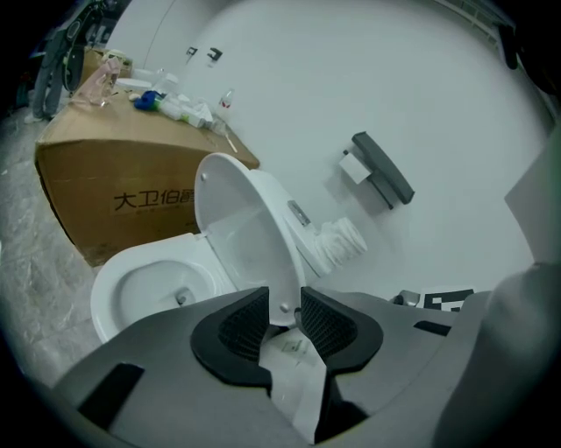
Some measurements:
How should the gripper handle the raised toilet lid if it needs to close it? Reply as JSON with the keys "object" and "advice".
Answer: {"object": "toilet lid", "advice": "Hold it near the edge and lower it slowly so it doesn't slam."}
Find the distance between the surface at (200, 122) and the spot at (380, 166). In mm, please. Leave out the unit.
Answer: 730
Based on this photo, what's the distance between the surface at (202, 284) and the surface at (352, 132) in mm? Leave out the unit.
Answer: 813
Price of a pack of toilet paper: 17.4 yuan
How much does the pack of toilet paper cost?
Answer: 17.4 yuan
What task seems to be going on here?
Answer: The gripper is holding something white near an open toilet, perhaps as part of a bathroom tidying task.
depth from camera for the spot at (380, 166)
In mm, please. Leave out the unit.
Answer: 343
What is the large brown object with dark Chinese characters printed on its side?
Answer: A cardboard box
